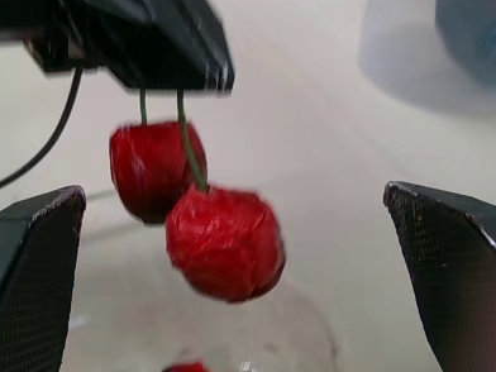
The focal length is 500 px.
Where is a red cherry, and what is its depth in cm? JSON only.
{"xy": [151, 172], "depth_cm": 13.2}
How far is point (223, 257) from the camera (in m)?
0.108
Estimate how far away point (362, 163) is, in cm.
39.1
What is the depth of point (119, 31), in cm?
11.2
